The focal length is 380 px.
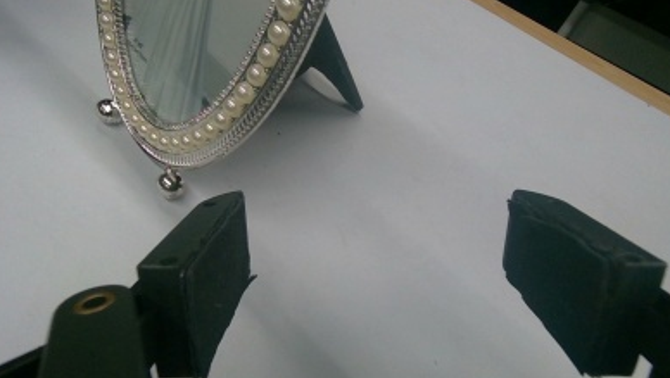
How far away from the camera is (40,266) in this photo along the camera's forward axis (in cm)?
14.0

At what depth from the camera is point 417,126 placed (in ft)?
0.780

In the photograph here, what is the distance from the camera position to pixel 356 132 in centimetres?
22.2

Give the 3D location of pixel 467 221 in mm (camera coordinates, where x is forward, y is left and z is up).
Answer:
(198, -70, -17)

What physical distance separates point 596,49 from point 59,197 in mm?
1830

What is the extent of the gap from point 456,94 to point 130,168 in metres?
0.215

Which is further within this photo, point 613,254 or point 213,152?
point 213,152

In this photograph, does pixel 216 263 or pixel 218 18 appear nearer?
pixel 216 263

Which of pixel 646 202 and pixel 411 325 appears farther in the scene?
pixel 646 202

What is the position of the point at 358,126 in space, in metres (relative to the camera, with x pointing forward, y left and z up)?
(0.226, -0.014, 0.037)

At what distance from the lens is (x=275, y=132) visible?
20.8 centimetres

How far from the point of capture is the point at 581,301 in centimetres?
7.1

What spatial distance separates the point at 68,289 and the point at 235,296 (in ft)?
0.289

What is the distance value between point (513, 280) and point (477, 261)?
0.096 meters

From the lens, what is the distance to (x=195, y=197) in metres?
0.172

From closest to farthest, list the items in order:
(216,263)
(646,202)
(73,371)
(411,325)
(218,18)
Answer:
1. (73,371)
2. (216,263)
3. (218,18)
4. (411,325)
5. (646,202)

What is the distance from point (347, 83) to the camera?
0.217 m

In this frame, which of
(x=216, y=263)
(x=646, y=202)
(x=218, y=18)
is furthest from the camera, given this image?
(x=646, y=202)

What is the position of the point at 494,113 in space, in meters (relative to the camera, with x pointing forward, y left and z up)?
(0.267, -0.115, 0.055)

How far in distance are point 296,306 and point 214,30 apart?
108 millimetres

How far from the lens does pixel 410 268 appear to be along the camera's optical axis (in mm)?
172

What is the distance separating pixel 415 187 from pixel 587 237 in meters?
0.134

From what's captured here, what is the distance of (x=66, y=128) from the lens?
18.1 centimetres
